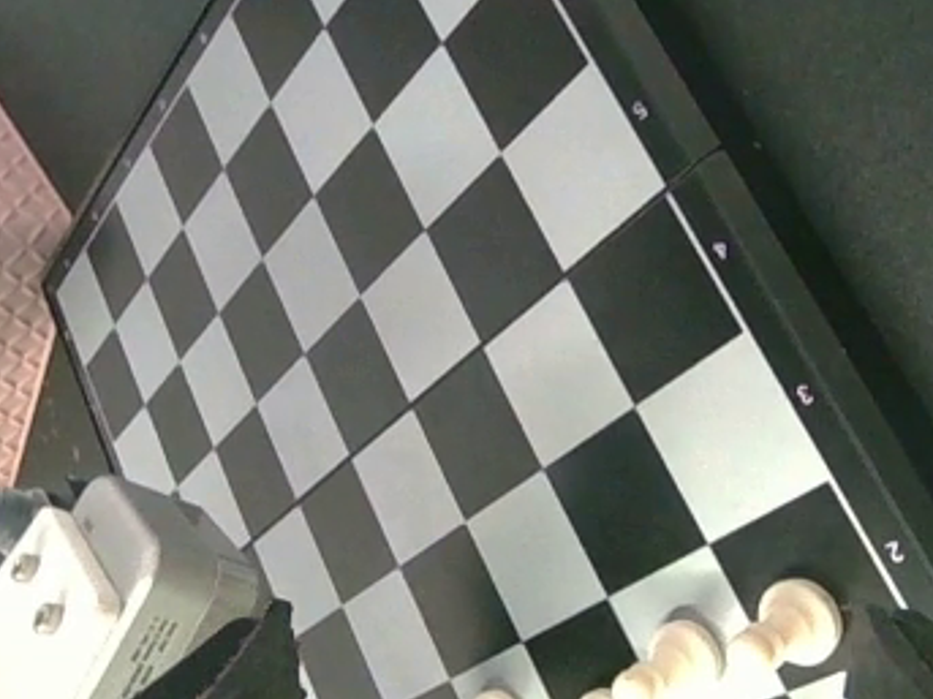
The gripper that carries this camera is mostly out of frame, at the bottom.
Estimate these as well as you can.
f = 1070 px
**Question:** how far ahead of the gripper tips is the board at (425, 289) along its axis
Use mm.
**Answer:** 164mm

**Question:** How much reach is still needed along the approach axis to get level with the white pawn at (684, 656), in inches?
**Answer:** 3.4in

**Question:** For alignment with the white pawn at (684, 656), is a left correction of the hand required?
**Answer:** nope

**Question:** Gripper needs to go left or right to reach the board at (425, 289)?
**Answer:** left

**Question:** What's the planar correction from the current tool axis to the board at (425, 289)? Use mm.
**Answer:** left 35mm / down 40mm

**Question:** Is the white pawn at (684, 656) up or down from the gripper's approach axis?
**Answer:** down

